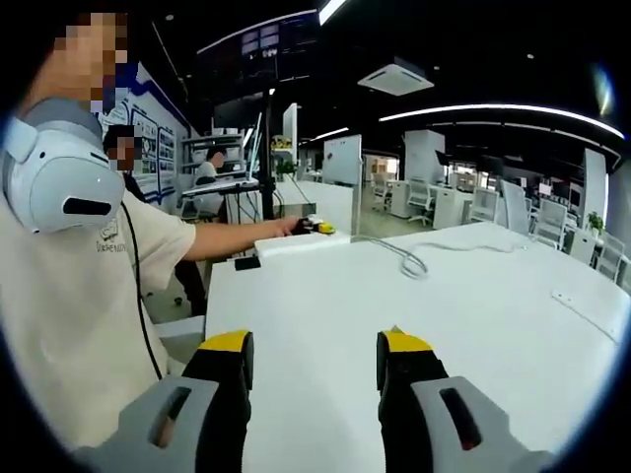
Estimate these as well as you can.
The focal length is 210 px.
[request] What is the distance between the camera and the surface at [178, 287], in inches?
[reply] around 62.3 in
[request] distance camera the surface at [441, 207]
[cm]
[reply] around 303.2 cm
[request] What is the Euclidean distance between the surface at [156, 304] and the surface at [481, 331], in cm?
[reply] around 195.1 cm
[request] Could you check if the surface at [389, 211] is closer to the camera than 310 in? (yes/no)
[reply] yes
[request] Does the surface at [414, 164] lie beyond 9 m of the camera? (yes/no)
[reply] no
